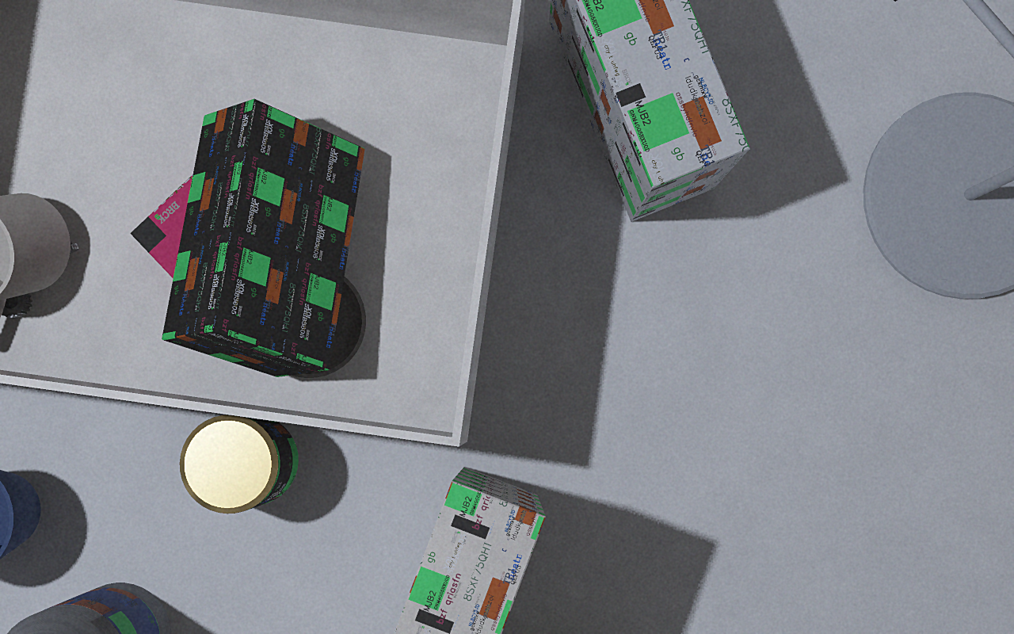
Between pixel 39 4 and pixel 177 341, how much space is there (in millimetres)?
305

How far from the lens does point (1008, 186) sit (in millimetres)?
1284

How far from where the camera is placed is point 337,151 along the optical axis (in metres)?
1.229

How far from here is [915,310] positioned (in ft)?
4.241

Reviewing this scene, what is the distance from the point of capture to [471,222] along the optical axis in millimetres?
1293

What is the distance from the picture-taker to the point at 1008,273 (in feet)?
4.200

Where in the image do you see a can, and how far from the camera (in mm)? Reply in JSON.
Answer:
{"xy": [238, 463], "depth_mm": 1165}

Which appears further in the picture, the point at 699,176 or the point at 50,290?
the point at 50,290

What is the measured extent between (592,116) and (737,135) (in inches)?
7.56

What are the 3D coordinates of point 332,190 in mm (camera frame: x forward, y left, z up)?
(1222, 122, 88)

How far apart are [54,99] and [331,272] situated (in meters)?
0.265

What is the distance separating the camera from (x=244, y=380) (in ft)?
4.222

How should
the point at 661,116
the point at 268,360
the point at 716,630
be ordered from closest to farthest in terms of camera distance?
1. the point at 661,116
2. the point at 268,360
3. the point at 716,630

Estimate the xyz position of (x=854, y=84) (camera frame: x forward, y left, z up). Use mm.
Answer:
(1302, -259, 173)

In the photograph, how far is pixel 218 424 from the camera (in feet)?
3.826

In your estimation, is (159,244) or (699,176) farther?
(159,244)

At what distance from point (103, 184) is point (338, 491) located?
28.7cm

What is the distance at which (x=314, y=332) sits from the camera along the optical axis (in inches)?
47.14
